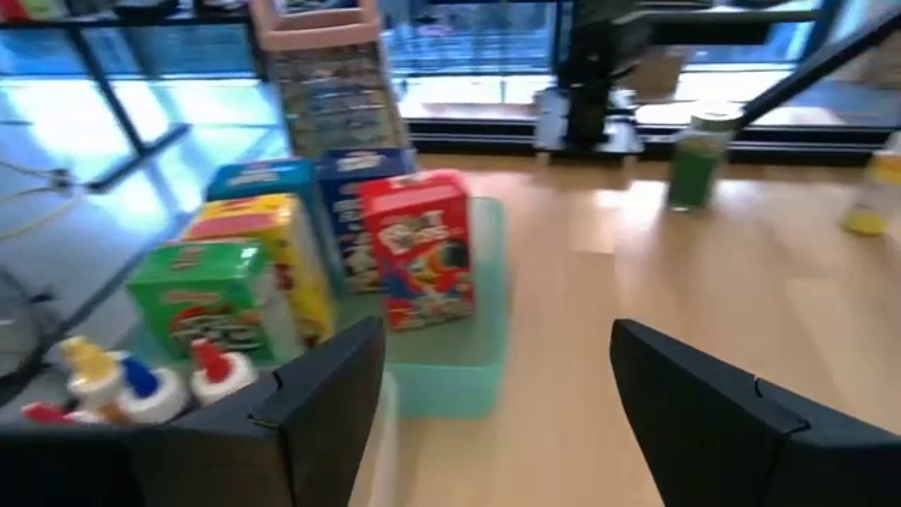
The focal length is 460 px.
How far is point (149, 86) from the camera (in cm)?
338.8
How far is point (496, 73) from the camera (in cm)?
296.6
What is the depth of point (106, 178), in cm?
237.4
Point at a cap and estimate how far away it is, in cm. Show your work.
Pixel: (211, 361)
Endpoints: (195, 339), (224, 379)
Apparent size = sqrt((224 - 195)^2 + (379 - 339)^2) = 49 px
True size ≈ 2.6 cm
Depth = focal length * true size / apparent size = 460 * 2.6 / 49 = 24.4 cm
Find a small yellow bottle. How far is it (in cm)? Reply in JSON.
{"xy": [877, 199], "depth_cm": 42.2}
